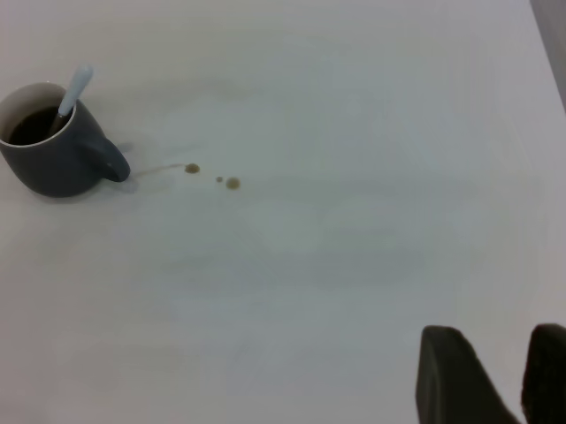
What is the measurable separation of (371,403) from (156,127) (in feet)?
1.208

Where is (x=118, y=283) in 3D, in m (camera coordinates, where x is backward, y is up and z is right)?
(-0.512, -0.063, -0.152)

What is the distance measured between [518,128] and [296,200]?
0.262 metres

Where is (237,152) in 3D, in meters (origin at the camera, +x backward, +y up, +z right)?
(-0.588, 0.070, -0.045)

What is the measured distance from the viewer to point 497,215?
54.2cm

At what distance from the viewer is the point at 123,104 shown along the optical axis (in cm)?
62.4

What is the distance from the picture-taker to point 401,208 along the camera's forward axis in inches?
21.61

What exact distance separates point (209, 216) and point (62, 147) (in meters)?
0.151

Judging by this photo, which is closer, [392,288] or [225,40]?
[392,288]

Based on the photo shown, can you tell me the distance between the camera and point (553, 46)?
28.09 inches

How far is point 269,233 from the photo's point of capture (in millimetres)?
537

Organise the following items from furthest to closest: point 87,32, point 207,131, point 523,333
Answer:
point 87,32 > point 207,131 > point 523,333

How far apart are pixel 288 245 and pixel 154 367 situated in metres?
0.167

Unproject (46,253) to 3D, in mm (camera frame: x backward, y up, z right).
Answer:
(-530, -37, -226)

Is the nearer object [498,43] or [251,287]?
[251,287]

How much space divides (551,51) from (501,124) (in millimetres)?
191

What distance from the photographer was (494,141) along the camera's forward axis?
0.589m

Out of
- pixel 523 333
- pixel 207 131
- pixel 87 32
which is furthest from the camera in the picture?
pixel 87 32

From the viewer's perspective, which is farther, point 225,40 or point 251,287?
point 225,40

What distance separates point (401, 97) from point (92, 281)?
39.1cm

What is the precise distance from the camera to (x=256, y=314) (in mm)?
494

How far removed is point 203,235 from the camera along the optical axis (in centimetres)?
53.7

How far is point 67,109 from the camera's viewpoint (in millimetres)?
509
